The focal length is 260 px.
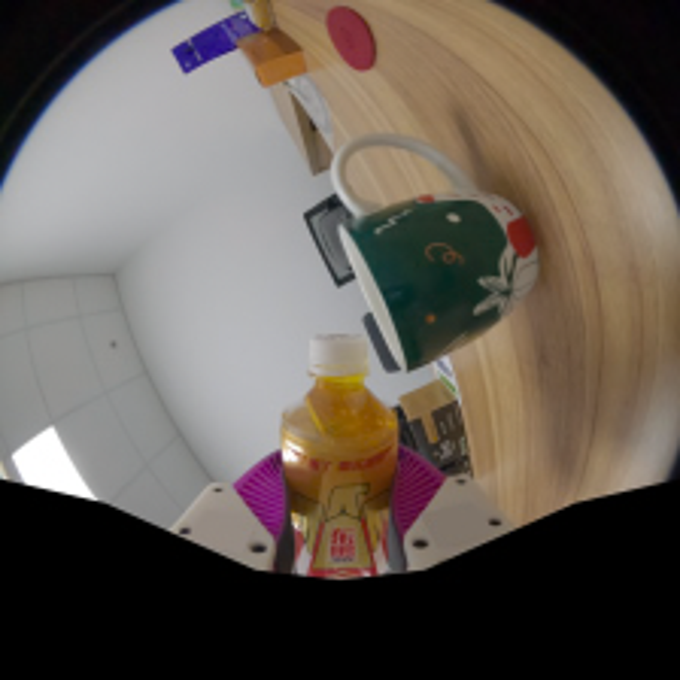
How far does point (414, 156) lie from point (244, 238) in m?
1.584

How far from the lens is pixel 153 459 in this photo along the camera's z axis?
4.606 feet

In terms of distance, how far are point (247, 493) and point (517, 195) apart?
0.188 metres

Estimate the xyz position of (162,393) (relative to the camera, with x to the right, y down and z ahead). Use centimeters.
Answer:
(-144.3, 43.9, 174.3)

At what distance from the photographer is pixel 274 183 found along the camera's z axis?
146.3 cm

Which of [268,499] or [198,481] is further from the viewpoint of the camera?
[198,481]

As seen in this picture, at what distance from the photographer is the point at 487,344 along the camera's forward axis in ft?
0.749

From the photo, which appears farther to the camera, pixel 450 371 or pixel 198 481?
pixel 198 481

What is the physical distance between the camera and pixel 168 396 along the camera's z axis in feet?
5.719

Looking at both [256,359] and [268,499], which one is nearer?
[268,499]

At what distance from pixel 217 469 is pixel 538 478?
7.491 ft

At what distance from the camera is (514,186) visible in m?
0.098

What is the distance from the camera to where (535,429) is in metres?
0.170

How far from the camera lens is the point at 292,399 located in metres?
1.698

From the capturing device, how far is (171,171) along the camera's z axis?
3.287ft

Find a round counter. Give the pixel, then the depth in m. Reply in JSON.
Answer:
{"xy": [563, 274], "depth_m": 0.093}

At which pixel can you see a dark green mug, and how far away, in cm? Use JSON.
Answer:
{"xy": [450, 262], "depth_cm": 9.6}

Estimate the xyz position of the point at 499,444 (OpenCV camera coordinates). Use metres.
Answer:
(0.203, 0.137, 0.276)

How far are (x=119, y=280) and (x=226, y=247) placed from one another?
1138mm

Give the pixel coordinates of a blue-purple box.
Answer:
(214,44)
